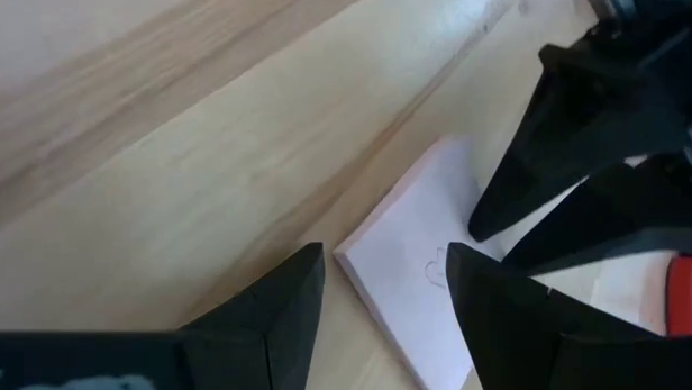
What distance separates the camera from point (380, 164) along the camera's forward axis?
0.13 metres

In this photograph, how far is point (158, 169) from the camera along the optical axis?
8.3cm

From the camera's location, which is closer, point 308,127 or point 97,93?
point 97,93

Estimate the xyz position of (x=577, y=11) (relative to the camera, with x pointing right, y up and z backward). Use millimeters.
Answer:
(176, 139, -272)

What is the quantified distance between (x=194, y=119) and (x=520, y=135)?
11.9 cm

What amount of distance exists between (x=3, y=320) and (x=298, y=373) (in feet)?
0.18

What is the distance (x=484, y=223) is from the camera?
14.7 centimetres

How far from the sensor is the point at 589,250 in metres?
0.14

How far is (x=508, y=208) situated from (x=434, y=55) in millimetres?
69

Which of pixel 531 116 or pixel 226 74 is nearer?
pixel 226 74

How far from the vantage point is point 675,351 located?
0.129 feet

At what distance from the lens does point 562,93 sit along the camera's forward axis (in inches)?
5.25

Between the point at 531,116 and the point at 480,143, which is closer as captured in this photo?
the point at 531,116

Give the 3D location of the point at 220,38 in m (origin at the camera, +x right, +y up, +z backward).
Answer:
(-0.033, 0.041, -0.094)

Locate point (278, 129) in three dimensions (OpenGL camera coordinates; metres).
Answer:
(-0.019, 0.018, -0.103)

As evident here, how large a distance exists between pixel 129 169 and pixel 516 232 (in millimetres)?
165

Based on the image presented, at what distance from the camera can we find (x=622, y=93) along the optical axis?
117 millimetres

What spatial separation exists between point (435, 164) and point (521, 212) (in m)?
0.04

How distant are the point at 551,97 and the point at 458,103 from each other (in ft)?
0.12

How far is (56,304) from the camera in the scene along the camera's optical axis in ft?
0.23

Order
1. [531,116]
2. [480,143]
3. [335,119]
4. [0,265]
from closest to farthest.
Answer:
[0,265] < [335,119] < [531,116] < [480,143]

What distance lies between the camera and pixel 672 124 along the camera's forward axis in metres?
0.12

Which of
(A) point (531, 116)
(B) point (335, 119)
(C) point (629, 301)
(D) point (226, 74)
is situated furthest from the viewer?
(C) point (629, 301)
